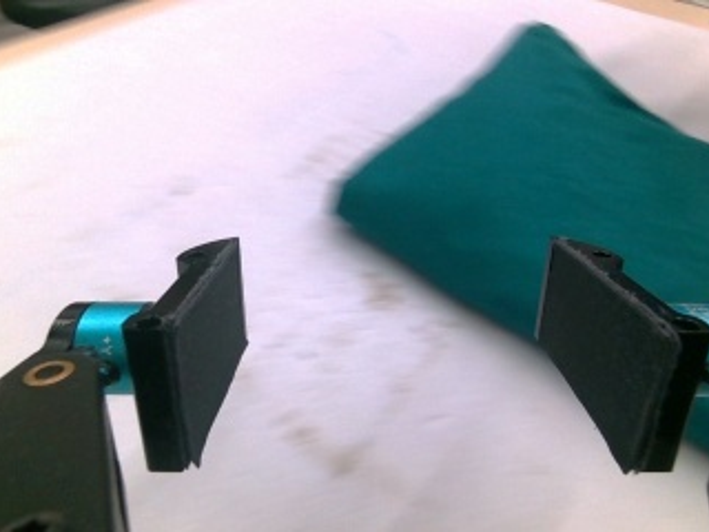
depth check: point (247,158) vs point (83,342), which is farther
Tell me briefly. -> Point (247,158), it's more distant.
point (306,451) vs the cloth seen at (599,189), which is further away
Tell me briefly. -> The cloth seen at (599,189), it's more distant.
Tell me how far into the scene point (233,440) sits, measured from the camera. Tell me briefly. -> Estimated at 16.6 centimetres.
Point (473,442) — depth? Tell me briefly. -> Estimated at 16.8 centimetres.
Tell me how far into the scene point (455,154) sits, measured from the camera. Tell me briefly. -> Maybe 24.6 centimetres.
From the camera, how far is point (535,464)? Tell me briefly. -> Roughly 16.4 centimetres from the viewpoint.
